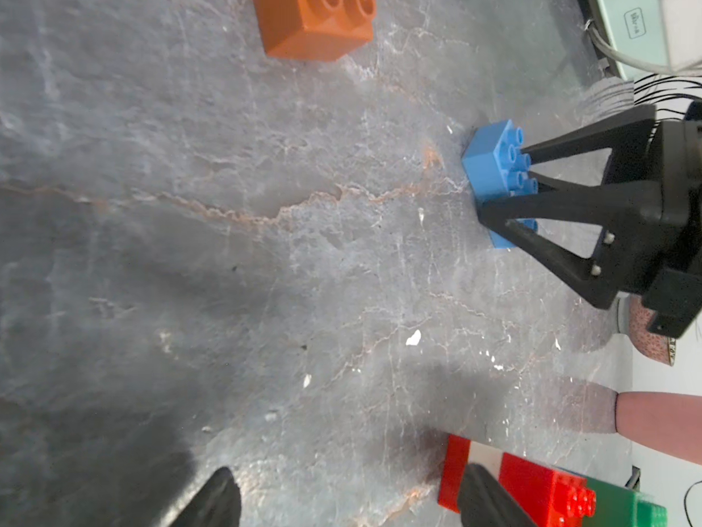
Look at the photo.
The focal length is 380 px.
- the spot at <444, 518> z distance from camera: 19.3 centimeters
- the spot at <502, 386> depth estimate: 24.7 centimeters
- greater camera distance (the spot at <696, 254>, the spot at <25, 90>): the spot at <696, 254>
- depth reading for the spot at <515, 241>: 21.6 centimeters
